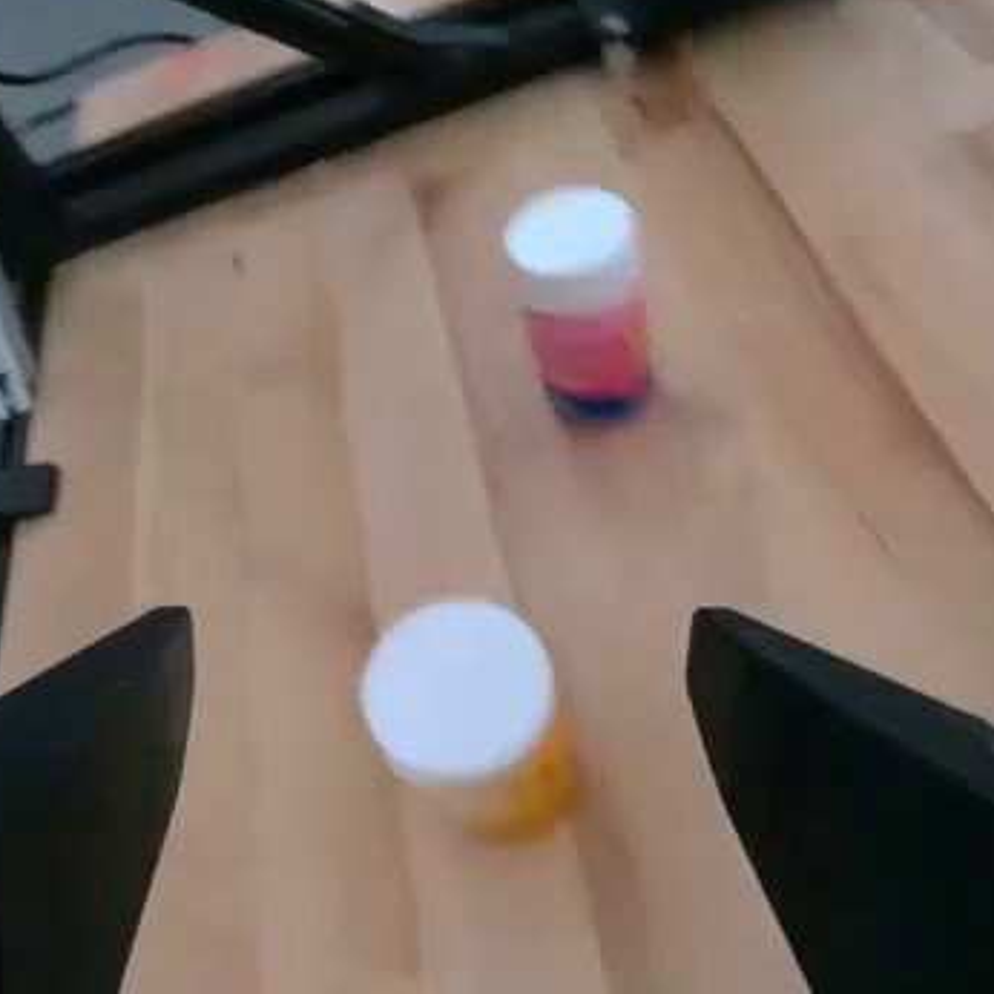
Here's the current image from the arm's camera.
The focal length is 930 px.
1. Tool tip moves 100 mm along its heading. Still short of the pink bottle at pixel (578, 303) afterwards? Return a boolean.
True
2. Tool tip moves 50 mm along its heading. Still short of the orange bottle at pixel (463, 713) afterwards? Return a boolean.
True
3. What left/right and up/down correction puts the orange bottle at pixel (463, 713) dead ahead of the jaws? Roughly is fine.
12 mm right; 67 mm down.
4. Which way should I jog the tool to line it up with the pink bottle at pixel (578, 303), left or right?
Right.
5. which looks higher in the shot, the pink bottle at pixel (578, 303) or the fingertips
The pink bottle at pixel (578, 303).
